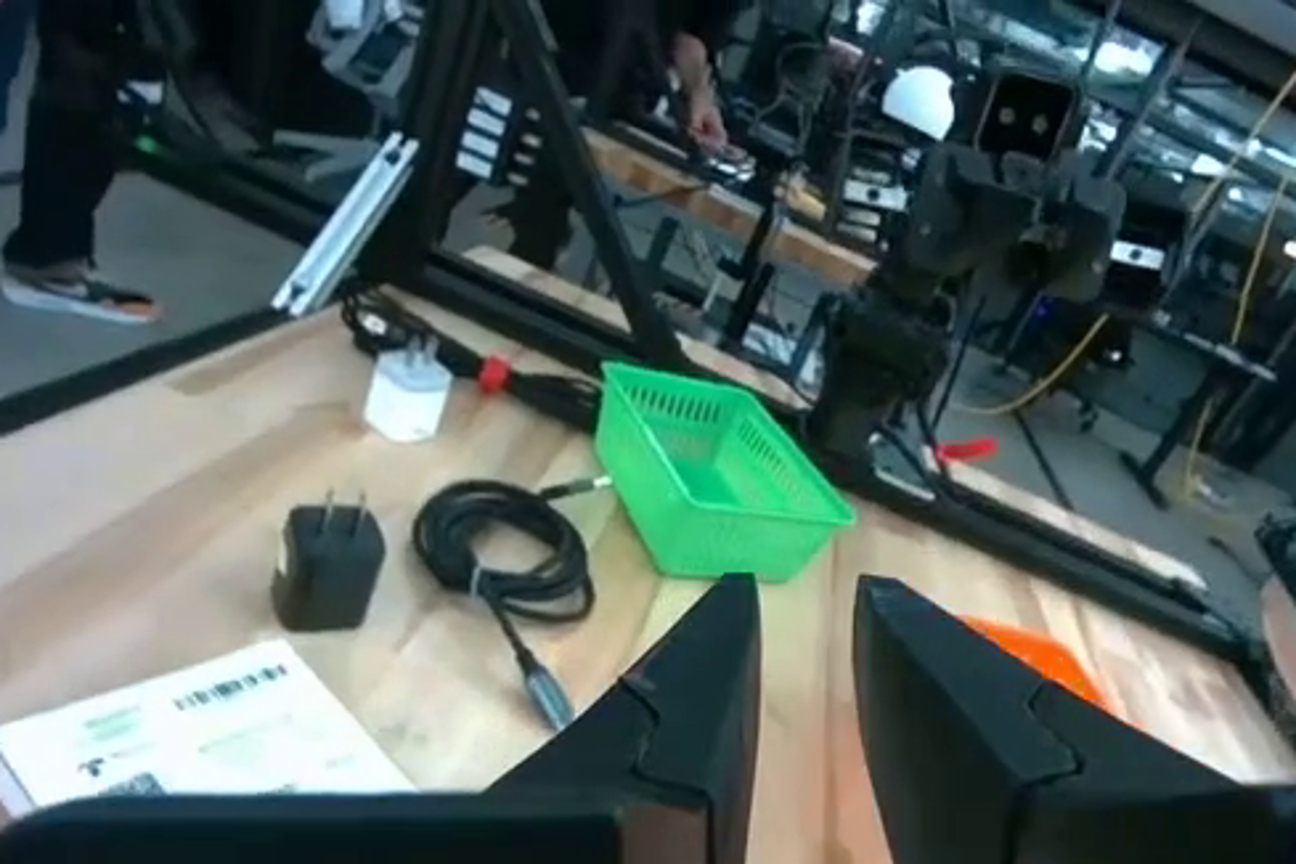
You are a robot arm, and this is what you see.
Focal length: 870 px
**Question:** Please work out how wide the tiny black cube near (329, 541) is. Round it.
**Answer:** 4 centimetres

